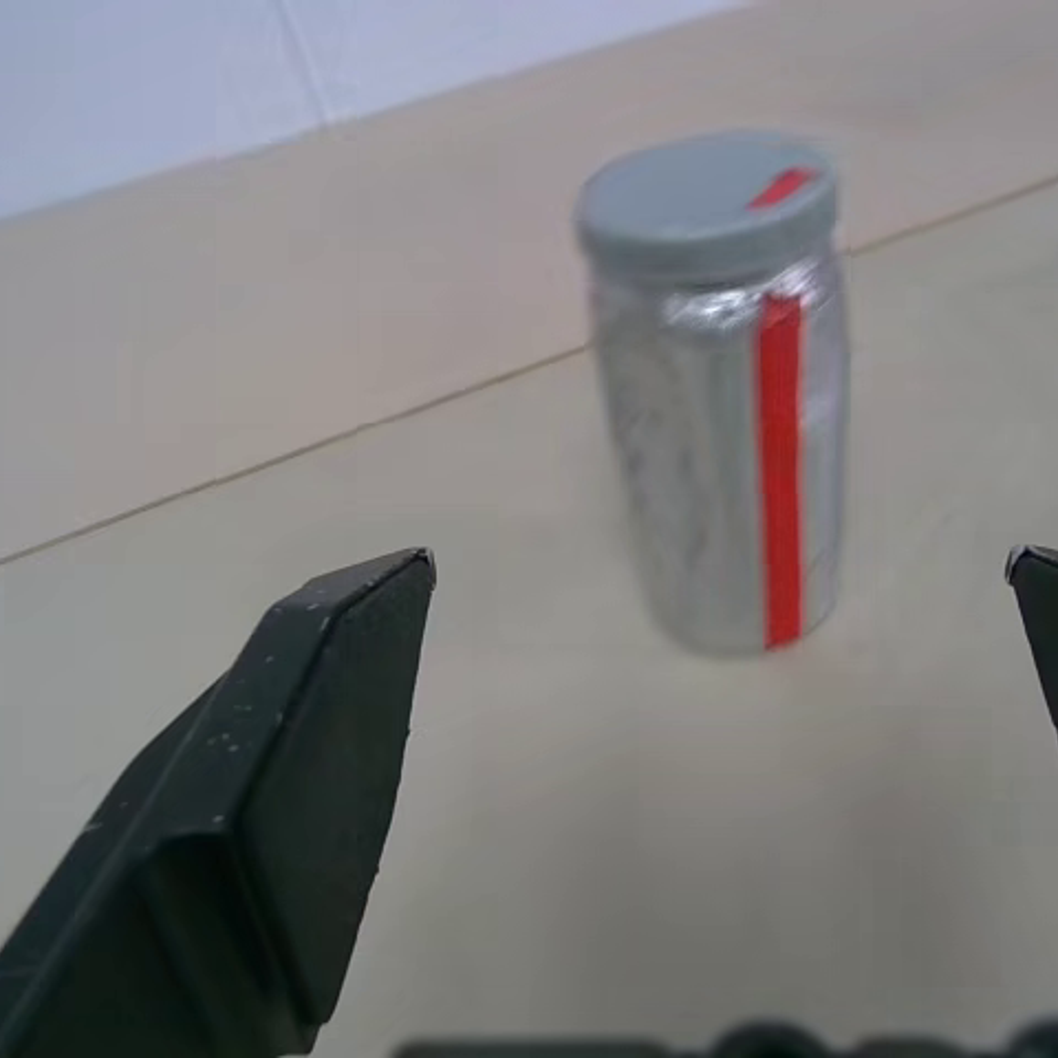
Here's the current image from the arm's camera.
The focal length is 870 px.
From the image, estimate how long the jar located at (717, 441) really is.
I make the jar located at (717, 441) about 119mm.

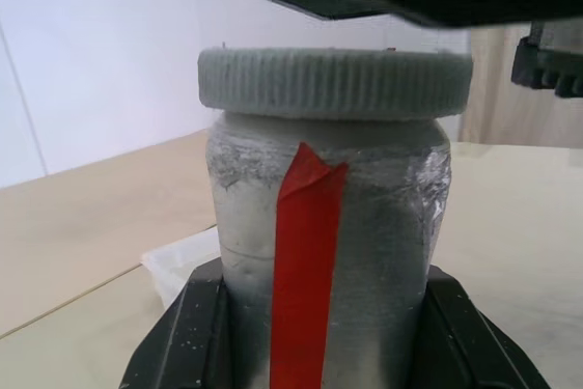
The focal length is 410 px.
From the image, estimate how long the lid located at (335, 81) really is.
I make the lid located at (335, 81) about 44mm.

